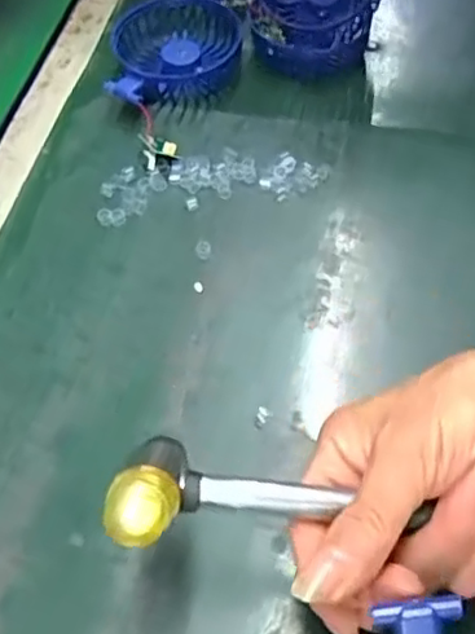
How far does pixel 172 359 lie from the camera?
408 millimetres

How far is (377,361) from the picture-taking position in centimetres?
39.9

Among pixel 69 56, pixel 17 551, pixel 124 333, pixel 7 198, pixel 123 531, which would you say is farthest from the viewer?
pixel 69 56

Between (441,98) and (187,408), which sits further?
(441,98)

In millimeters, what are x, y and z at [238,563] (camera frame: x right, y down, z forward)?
(2, 108, 353)

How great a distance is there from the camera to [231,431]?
382mm

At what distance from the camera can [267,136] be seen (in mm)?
478

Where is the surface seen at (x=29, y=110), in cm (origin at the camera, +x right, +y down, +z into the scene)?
(-14.3, -14.3, 51.6)

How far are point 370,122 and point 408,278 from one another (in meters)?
0.13

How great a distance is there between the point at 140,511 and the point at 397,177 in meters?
0.28

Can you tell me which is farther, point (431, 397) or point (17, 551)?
point (17, 551)

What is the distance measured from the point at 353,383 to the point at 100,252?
0.17 meters

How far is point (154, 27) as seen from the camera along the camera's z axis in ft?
1.76

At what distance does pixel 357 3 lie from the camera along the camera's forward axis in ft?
1.62

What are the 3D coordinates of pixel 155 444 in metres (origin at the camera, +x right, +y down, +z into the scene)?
(-0.031, 0.048, 0.308)

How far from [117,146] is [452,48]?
25.6 cm

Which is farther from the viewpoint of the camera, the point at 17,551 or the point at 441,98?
the point at 441,98

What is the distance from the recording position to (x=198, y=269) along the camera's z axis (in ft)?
1.43

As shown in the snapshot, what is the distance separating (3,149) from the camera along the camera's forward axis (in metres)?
0.49

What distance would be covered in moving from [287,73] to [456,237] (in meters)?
0.17

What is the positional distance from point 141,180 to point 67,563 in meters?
0.22

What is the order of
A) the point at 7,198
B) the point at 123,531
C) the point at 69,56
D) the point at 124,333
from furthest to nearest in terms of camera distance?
1. the point at 69,56
2. the point at 7,198
3. the point at 124,333
4. the point at 123,531

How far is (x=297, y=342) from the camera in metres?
0.41
